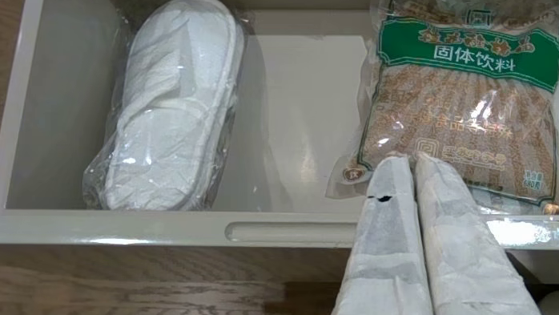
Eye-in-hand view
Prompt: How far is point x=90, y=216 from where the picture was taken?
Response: roughly 34.3 centimetres

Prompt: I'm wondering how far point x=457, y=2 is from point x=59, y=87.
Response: roughly 38.9 centimetres

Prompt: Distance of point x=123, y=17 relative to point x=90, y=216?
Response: roughly 31.9 centimetres

